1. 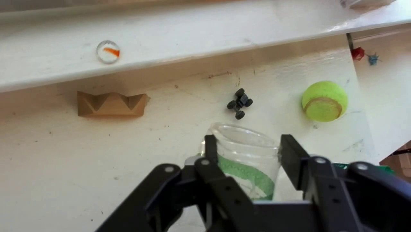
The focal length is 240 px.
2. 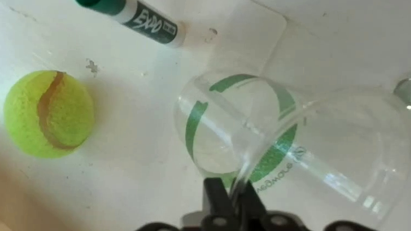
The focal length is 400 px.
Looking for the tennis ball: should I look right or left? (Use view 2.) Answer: left
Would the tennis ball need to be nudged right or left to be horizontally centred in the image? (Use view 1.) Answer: left
